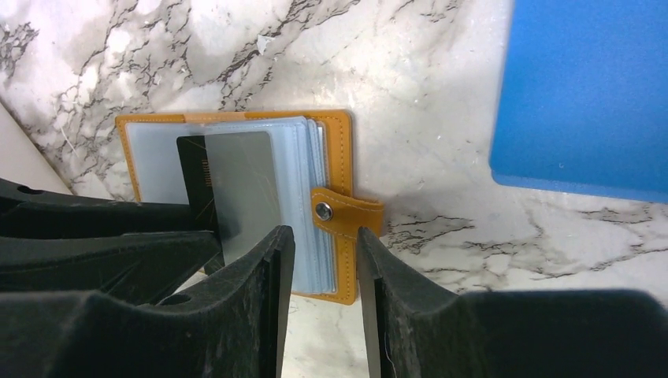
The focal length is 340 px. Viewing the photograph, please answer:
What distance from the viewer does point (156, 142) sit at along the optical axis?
0.688 ft

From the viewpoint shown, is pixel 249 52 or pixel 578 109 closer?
pixel 578 109

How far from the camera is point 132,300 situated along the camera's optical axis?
0.16 metres

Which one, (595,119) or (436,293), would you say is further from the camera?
(595,119)

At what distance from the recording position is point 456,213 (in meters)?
0.15

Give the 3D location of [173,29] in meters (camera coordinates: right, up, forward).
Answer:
(-0.089, 0.089, 0.187)

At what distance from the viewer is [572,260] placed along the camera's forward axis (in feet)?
0.45

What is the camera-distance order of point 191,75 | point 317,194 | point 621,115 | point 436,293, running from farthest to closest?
point 191,75 > point 317,194 > point 621,115 > point 436,293

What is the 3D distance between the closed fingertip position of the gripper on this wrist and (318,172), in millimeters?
34

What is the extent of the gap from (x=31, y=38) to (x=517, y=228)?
33.2 cm

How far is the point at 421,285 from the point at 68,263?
13.9 cm

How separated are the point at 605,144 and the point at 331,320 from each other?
0.16 metres

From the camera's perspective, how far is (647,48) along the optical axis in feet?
0.35

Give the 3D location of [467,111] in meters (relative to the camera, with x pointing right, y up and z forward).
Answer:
(0.053, 0.032, 0.138)

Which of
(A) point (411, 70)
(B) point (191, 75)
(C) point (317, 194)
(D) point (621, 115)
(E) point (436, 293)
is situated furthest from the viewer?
(B) point (191, 75)

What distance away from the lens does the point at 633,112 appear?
11.4 cm

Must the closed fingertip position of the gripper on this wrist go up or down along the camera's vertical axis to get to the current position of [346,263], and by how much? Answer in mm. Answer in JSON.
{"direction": "down", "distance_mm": 19}

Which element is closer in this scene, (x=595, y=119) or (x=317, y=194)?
(x=595, y=119)

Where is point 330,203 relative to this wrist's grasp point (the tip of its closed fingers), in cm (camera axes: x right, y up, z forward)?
(0.3, 1.3, 1.8)

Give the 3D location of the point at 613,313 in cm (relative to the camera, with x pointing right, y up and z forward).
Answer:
(2.6, -1.2, 3.2)

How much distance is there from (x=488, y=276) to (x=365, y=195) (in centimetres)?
6.7

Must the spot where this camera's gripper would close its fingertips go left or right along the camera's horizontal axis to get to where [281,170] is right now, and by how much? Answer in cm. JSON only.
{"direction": "left", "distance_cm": 2.2}

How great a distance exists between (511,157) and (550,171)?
0.048 ft

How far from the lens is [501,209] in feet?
0.47

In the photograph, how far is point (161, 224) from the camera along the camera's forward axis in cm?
18.6

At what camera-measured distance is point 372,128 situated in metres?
0.16

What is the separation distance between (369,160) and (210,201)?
0.09 metres
